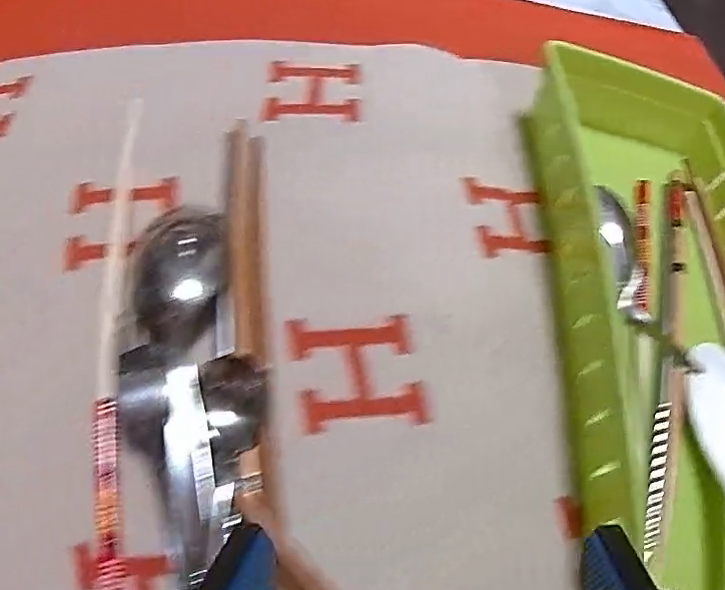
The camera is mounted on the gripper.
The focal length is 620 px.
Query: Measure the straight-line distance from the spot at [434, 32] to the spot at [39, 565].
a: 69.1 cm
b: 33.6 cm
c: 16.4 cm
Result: b
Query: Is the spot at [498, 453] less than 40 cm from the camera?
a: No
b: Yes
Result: b
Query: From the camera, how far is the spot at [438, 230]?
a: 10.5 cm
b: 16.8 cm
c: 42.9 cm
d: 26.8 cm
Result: d
